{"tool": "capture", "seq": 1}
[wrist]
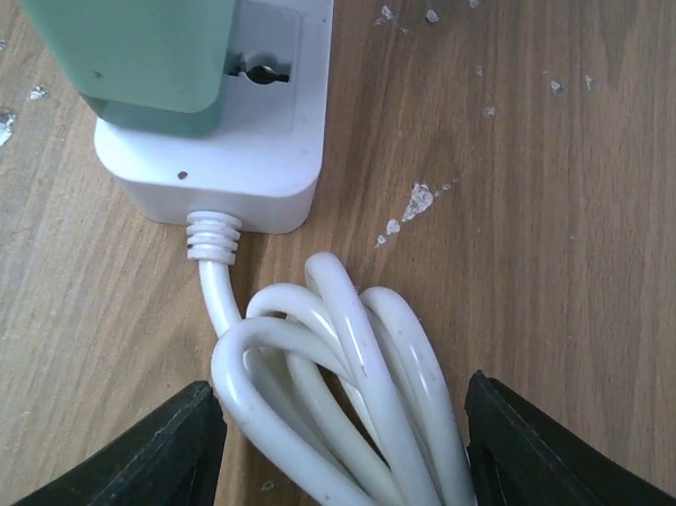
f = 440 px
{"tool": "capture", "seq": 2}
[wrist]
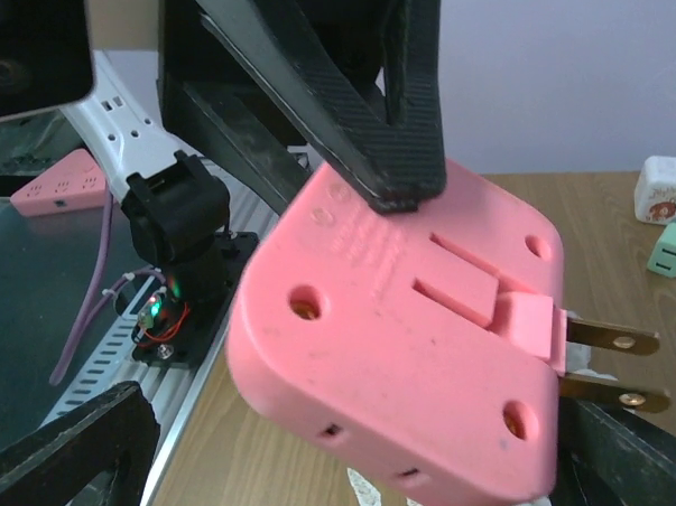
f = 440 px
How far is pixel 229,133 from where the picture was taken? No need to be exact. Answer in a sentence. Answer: In this image, the depth of pixel 229,133 is roughly 107 mm.
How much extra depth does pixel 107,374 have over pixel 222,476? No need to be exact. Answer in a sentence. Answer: Subtracting the depth of pixel 222,476 from that of pixel 107,374 gives 88 mm.
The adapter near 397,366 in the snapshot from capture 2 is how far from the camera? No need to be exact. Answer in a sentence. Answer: The z-distance from the camera to the adapter near 397,366 in the snapshot from capture 2 is 64 mm.
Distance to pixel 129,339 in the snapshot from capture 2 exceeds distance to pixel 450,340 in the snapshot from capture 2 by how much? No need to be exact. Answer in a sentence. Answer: The additional distance from the camera to pixel 129,339 in the snapshot from capture 2, beyond pixel 450,340 in the snapshot from capture 2, is 374 mm.
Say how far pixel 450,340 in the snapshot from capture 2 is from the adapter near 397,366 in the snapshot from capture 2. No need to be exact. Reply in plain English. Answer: Straight-line distance, pixel 450,340 in the snapshot from capture 2 to the adapter near 397,366 in the snapshot from capture 2: 11 mm.
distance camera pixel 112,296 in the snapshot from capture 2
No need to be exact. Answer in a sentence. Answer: In camera coordinates, pixel 112,296 in the snapshot from capture 2 has a depth of 494 mm.
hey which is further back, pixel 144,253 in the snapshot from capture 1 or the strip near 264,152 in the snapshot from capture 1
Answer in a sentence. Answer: Between pixel 144,253 in the snapshot from capture 1 and the strip near 264,152 in the snapshot from capture 1, the object deeper in the scene is pixel 144,253 in the snapshot from capture 1.
